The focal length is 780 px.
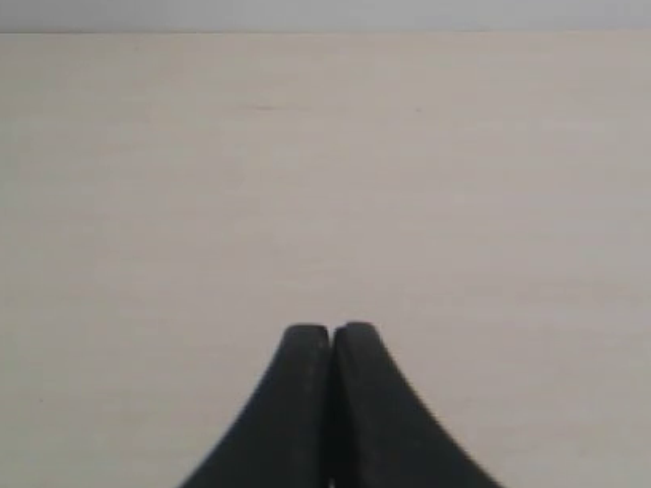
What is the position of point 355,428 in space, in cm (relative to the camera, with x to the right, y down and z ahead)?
(0.3, 2.0, 9.0)

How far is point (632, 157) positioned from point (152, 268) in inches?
12.41

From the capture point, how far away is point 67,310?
39.9cm

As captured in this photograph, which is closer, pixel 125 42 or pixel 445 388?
pixel 445 388

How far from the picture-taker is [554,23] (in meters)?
0.679

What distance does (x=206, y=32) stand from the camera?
0.683 metres

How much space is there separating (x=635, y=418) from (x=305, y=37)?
0.441 meters

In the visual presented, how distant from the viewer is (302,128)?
0.545 m

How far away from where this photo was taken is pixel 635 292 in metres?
0.410

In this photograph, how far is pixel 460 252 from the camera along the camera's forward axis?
434mm

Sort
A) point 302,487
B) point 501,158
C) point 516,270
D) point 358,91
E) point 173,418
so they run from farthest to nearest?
point 358,91, point 501,158, point 516,270, point 173,418, point 302,487

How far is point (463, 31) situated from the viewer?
2.242ft

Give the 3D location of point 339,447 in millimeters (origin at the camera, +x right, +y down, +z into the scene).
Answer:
(2, 26, 104)

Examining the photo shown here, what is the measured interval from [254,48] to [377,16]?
0.113 metres

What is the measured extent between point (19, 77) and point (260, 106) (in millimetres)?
197

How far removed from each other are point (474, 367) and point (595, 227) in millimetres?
138

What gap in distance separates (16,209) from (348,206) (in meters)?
0.196

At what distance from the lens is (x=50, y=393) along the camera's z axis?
356mm

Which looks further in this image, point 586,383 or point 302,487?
point 586,383

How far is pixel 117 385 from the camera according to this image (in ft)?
1.183

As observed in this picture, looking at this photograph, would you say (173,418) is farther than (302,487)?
Yes

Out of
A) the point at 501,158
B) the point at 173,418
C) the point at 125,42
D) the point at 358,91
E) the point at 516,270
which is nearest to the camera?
the point at 173,418

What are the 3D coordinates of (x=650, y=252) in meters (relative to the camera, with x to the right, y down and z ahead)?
(0.177, 0.004, 0.436)
